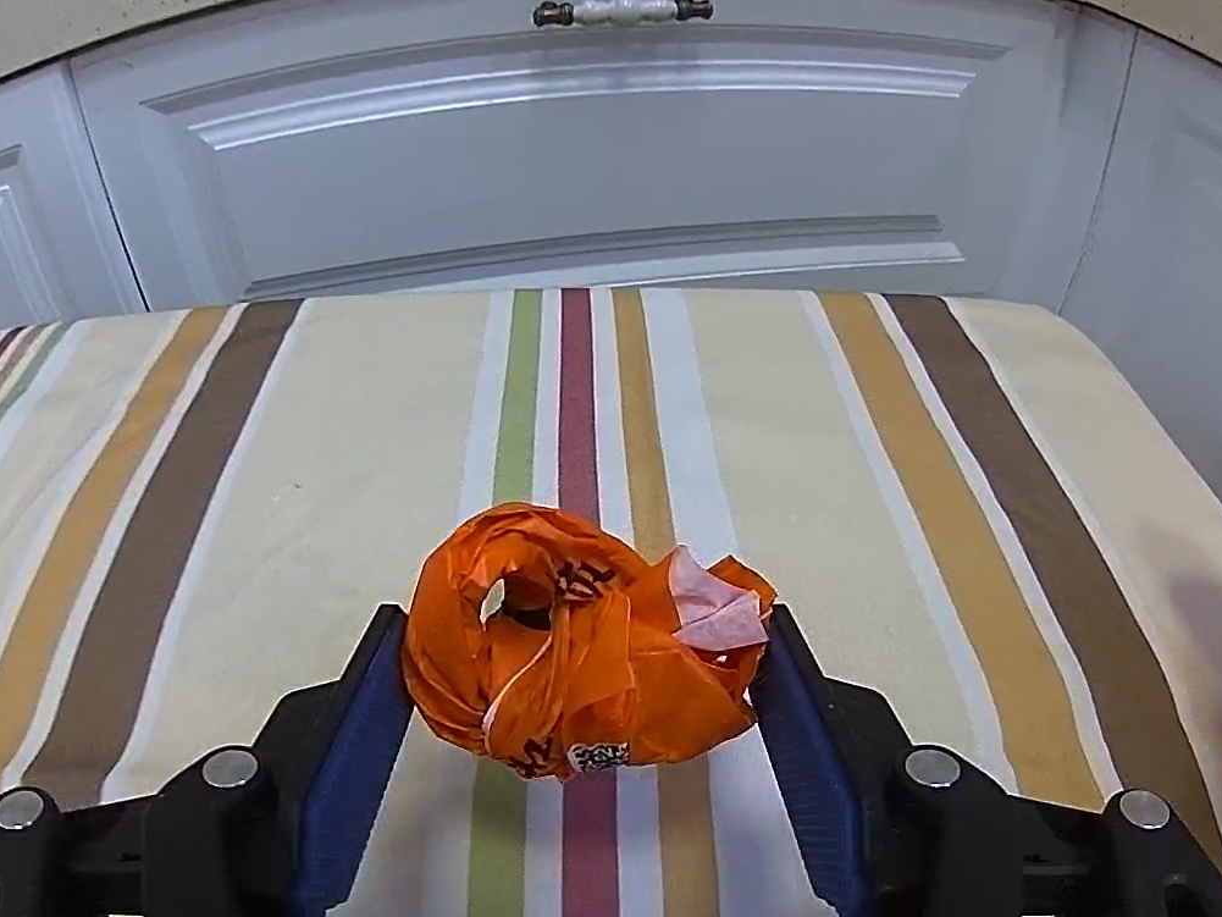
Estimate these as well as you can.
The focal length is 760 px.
width across the orange plastic bag seen at <607, 659> - 2 inches.
the striped cloth distance from lens - 8 inches.
range to the orange plastic bag seen at <607, 659> - 4 inches.
